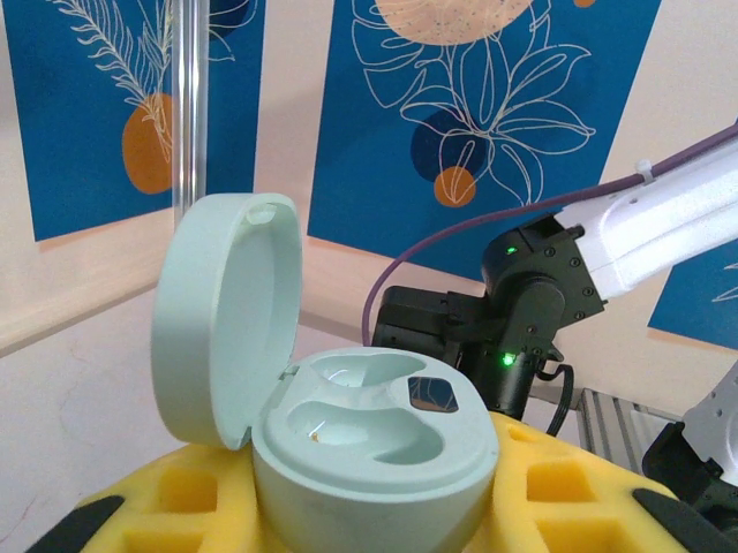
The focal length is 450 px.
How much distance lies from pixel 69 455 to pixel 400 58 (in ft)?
2.07

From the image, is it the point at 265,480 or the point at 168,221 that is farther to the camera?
the point at 168,221

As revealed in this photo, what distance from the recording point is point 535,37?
0.59 m

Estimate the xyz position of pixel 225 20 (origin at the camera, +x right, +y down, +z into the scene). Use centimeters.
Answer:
(-23.0, -40.4, 71.4)

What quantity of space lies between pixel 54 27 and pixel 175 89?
0.21 meters

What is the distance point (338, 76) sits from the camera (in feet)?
2.25

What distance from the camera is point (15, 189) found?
21.49 inches

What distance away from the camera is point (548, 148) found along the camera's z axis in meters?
0.62

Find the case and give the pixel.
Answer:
[369, 438]

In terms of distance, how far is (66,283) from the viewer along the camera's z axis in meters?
0.64

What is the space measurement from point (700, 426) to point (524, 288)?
0.21 m

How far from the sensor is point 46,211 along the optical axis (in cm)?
58.9

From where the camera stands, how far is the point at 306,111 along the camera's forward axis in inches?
28.27

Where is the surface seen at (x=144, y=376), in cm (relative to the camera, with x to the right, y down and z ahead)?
(-28.4, 12.9, 56.7)

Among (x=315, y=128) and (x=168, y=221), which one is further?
(x=168, y=221)

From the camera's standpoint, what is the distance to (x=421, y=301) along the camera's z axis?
0.33m

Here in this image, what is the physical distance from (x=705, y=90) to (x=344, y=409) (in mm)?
669

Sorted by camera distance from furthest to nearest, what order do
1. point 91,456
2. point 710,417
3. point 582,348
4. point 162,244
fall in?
point 162,244 > point 582,348 > point 91,456 > point 710,417
